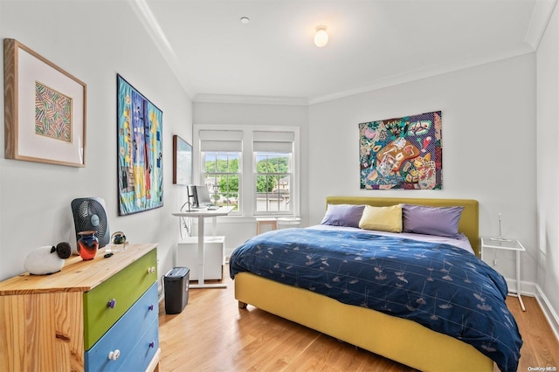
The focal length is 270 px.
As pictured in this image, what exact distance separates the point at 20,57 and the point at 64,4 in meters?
0.51

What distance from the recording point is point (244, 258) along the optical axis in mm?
2596

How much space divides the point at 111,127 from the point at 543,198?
3900mm

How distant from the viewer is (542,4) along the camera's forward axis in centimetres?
227

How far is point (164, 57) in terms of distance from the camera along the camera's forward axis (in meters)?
2.98

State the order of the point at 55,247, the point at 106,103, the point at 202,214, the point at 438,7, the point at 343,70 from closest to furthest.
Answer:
1. the point at 55,247
2. the point at 106,103
3. the point at 438,7
4. the point at 202,214
5. the point at 343,70

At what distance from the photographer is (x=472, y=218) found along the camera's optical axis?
3.25 meters

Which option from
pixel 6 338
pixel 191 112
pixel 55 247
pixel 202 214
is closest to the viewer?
pixel 6 338

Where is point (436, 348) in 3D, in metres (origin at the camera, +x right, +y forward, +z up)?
(0.95, 1.62, -0.99)

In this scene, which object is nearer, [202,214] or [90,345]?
[90,345]

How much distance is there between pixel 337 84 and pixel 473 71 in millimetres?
1695

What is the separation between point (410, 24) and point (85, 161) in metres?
2.96

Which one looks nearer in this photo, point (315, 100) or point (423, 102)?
point (423, 102)

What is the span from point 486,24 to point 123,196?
362 cm

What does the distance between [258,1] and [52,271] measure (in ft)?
7.61

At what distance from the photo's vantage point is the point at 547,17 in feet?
7.76

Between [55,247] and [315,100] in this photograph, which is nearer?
[55,247]

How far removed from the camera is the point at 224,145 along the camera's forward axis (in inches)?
179

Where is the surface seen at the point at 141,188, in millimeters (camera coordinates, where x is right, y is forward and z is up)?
(-1209, 2338, -19)

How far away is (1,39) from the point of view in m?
1.04

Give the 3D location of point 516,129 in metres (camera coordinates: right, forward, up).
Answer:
(2.68, 3.03, 0.64)

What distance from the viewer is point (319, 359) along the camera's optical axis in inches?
74.5

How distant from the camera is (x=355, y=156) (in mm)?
4227
